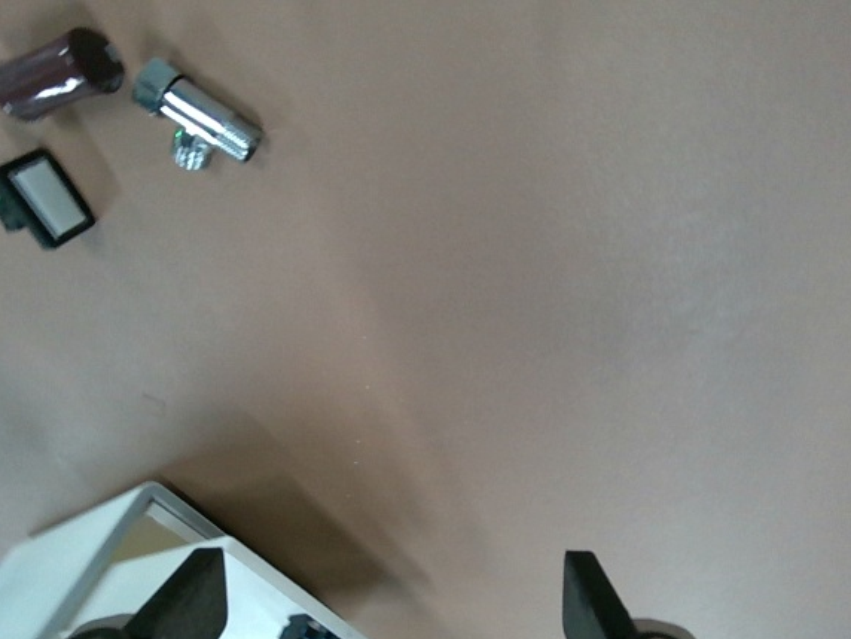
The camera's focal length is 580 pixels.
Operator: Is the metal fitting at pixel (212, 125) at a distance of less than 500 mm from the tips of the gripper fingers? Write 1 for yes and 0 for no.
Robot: 1
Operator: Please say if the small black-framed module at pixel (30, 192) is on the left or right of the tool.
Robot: Left
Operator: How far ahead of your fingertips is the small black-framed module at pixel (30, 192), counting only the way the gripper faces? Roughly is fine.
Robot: 18 cm
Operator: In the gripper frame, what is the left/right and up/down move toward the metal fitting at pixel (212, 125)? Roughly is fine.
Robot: Left: 10 cm, up: 17 cm
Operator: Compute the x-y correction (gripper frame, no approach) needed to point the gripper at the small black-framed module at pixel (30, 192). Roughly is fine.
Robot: Left: 22 cm, up: 15 cm
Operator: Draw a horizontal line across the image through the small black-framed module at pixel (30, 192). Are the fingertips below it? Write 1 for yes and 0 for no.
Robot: 1
